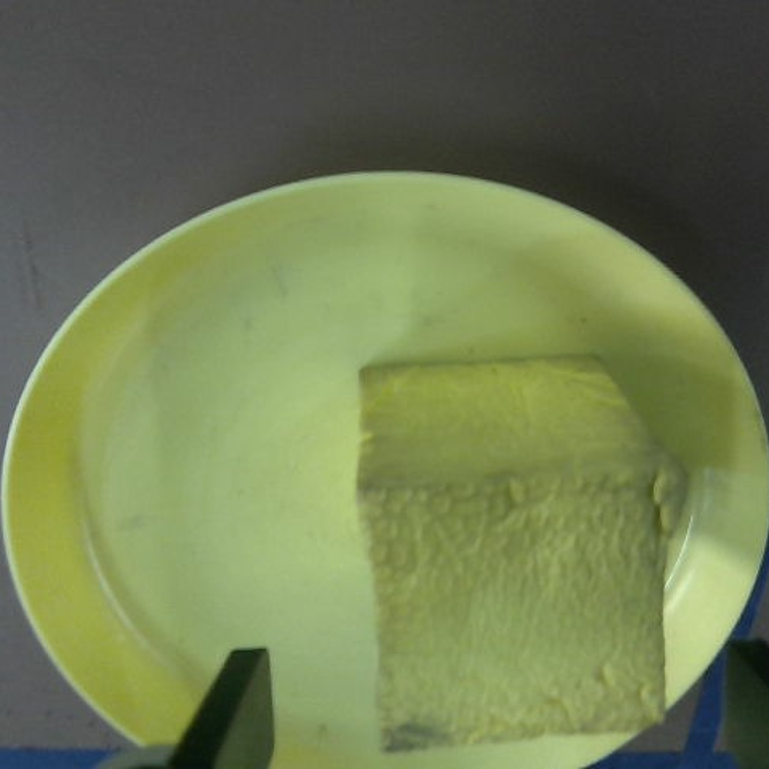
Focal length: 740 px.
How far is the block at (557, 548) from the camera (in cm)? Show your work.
True size ≈ 5.2 cm
Opposite edges: (370, 559), (661, 543)
Size in pixels = √((661 − 370)² + (559 − 543)²) = 291 px
Depth = focal length × true size / size in pixels = 740 × 5.2 / 291 = 13.2 cm
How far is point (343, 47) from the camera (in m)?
0.15
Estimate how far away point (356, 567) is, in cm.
20.2
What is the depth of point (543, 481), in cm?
12.7
